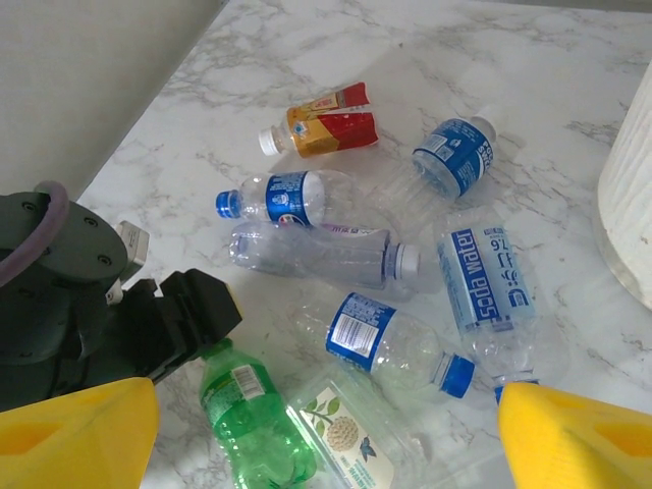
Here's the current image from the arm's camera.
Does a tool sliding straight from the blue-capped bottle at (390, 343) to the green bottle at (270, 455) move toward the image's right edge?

no

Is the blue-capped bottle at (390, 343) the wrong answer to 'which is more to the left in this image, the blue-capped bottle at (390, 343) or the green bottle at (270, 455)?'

yes

